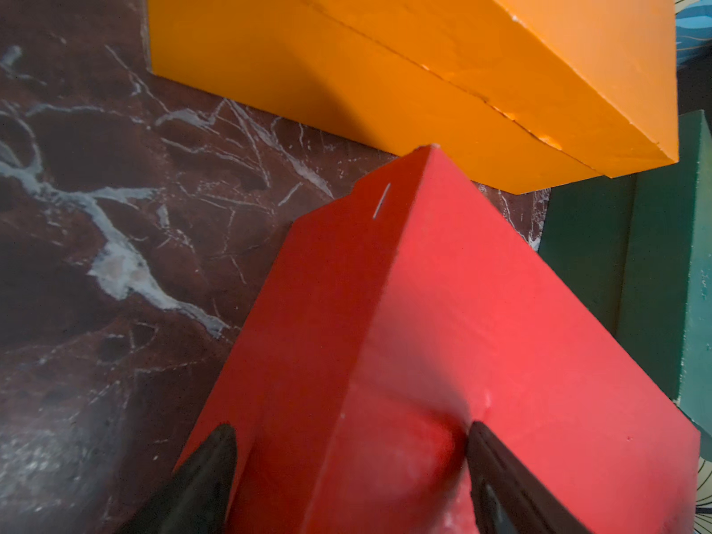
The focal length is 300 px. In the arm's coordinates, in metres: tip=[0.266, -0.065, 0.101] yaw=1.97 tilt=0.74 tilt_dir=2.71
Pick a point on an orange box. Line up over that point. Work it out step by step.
Orange box: at (538, 86)
Going straight down, the gripper lands at: (349, 435)
Offset right in the picture: about 0.104 m
Offset up in the picture: about 0.132 m
Picture right, in the arm's axes = (cos(yaw), sin(yaw)) = (cos(1.97), sin(1.97)) = (-0.389, 0.921)
Picture up, in the arm's axes = (-sin(yaw), cos(yaw)) = (-0.921, -0.389)
Move = offset right * picture right + offset up * picture up = 0.104 * (-0.389, 0.921) + 0.132 * (-0.921, -0.389) = (-0.162, 0.044) m
Goal = tip + move = (0.266, -0.065) + (-0.162, 0.044) = (0.104, -0.021) m
Length of the move = sqrt((-0.162)^2 + 0.044^2) = 0.168 m
Lined up already (within 0.02 m)? 0.168 >= 0.02, so no
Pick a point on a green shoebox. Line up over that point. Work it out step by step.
Green shoebox: at (641, 243)
Going straight down, the gripper lands at: (349, 435)
Offset right in the picture: about 0.305 m
Offset up in the picture: about 0.069 m
Picture right, in the arm's axes = (cos(yaw), sin(yaw)) = (cos(1.97), sin(1.97)) = (-0.389, 0.921)
Picture up, in the arm's axes = (-sin(yaw), cos(yaw)) = (-0.921, -0.389)
Move = offset right * picture right + offset up * picture up = 0.305 * (-0.389, 0.921) + 0.069 * (-0.921, -0.389) = (-0.182, 0.254) m
Goal = tip + move = (0.266, -0.065) + (-0.182, 0.254) = (0.084, 0.189) m
Length of the move = sqrt((-0.182)^2 + 0.254^2) = 0.312 m
Lined up already (within 0.02 m)? 0.312 >= 0.02, so no
